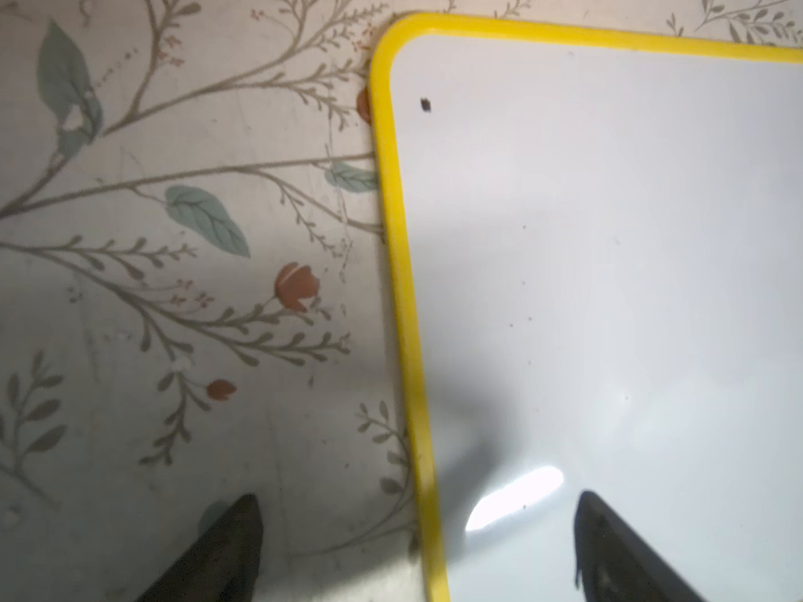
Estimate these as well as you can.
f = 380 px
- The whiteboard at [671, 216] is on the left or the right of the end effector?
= right
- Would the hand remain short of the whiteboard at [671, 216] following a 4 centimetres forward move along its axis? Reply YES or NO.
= YES
